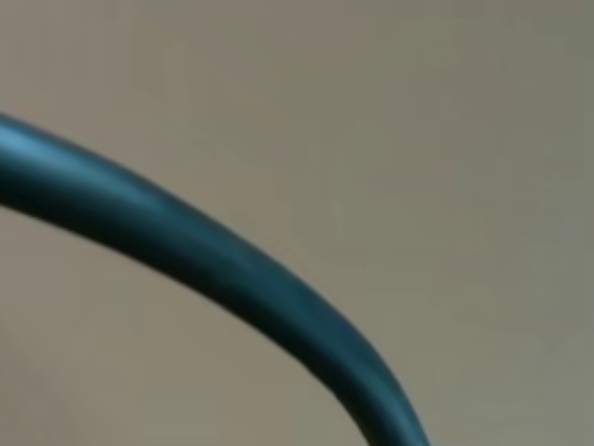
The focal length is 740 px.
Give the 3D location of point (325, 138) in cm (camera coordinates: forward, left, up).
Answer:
(37.9, -1.6, 4.2)

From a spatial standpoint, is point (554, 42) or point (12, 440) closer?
point (554, 42)

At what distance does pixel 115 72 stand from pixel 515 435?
1.191ft

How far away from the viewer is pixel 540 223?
0.415 m

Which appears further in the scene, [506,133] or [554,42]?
[506,133]

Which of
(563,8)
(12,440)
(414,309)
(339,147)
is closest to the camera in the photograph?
(563,8)

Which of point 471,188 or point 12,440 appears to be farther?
point 12,440

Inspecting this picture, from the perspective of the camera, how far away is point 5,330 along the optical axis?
440mm

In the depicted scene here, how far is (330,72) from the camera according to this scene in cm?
36.1

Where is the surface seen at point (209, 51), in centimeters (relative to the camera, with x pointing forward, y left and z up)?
(35.4, 3.7, 7.6)

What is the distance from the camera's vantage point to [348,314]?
441 millimetres

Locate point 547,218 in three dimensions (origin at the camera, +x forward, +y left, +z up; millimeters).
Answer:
(413, -145, 3)

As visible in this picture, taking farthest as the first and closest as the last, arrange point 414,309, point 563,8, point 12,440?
point 12,440 > point 414,309 > point 563,8

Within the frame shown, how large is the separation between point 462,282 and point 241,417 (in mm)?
171

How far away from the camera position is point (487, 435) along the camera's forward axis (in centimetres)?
51.6

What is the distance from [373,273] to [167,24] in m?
0.171

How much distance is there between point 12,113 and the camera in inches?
14.48

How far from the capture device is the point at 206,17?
346mm

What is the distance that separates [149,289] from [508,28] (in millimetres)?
234

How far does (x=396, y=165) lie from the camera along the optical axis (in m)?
0.389

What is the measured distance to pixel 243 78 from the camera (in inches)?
14.22

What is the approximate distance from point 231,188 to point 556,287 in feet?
0.678

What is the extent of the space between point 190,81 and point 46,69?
0.060 meters
